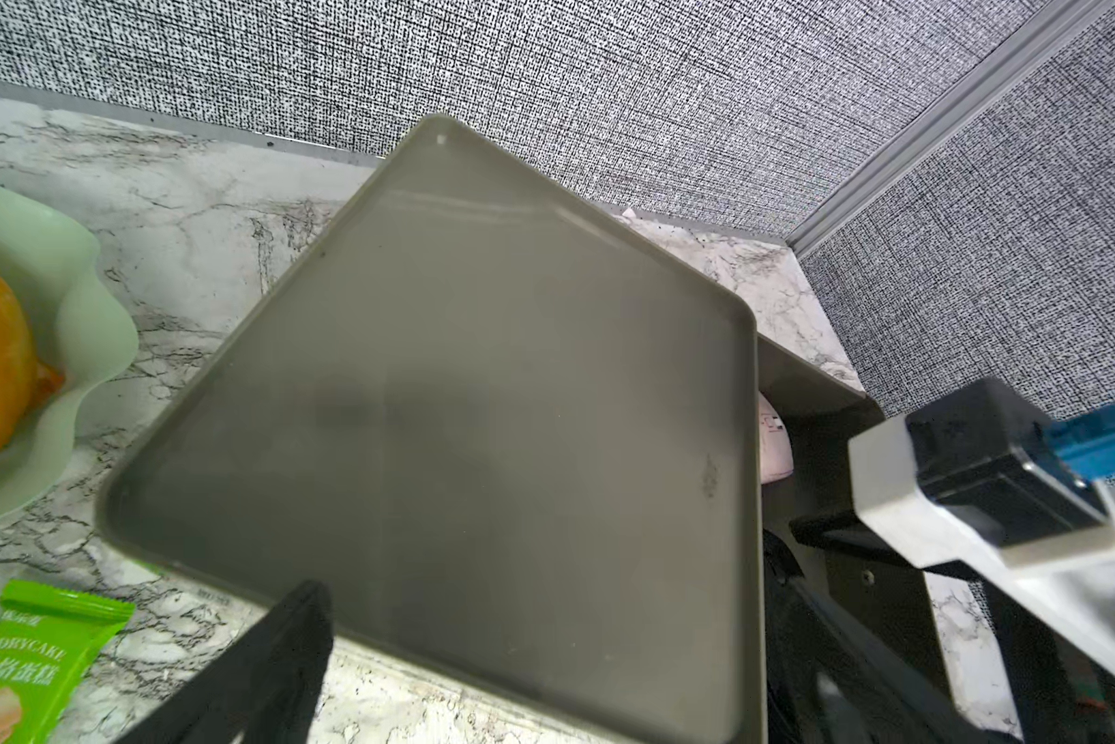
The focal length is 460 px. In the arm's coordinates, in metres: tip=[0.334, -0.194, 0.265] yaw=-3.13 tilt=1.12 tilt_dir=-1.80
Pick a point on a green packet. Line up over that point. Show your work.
Green packet: at (3, 702)
Going straight down, the gripper lands at: (469, 616)
Error right in the image ≈ -0.156 m
Error up in the image ≈ -0.021 m
Image right, in the arm's axes = (cos(yaw), sin(yaw)) = (cos(-3.13), sin(-3.13)) = (-1.000, -0.012)
Image up, in the arm's axes = (-sin(yaw), cos(yaw)) = (0.012, -1.000)
Move = error right × image right + error up × image up = -0.156 × (-1.000, -0.012) + (-0.021) × (0.012, -1.000) = (0.156, 0.023) m
Target = tip + move = (0.334, -0.194) + (0.156, 0.023) = (0.490, -0.171) m
Length of the move = √(0.156² + 0.023²) = 0.158 m
Lined up before the move (within 0.02 m)? 0.158 ≥ 0.02, so no
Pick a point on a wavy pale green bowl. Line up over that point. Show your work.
Wavy pale green bowl: at (30, 241)
Going straight down, the gripper lands at: (469, 616)
Error right in the image ≈ -0.232 m
Error up in the image ≈ 0.184 m
Image right, in the arm's axes = (cos(yaw), sin(yaw)) = (cos(-3.13), sin(-3.13)) = (-1.000, -0.012)
Image up, in the arm's axes = (-sin(yaw), cos(yaw)) = (0.012, -1.000)
Move = error right × image right + error up × image up = -0.232 × (-1.000, -0.012) + 0.184 × (0.012, -1.000) = (0.234, -0.181) m
Target = tip + move = (0.334, -0.194) + (0.234, -0.181) = (0.568, -0.375) m
Length of the move = √(0.234² + (-0.181)²) = 0.296 m
Lined up before the move (within 0.02 m)? 0.296 ≥ 0.02, so no
